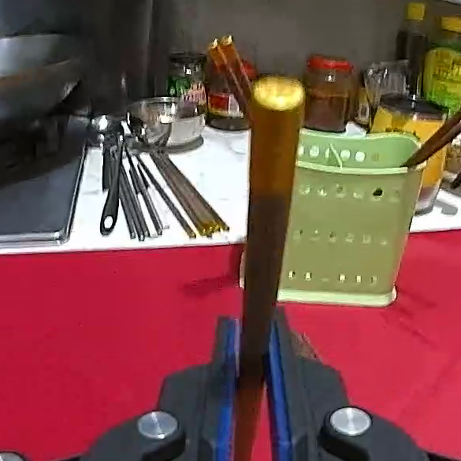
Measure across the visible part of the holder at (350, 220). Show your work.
Real size ≈ 15.4 cm
Edge pixels: (341, 304), (363, 135)
Size in the image = √((363 - 341)² + (304 - 135)²) = 170 px
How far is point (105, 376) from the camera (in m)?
0.320
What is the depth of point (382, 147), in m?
0.433
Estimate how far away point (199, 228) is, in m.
0.519
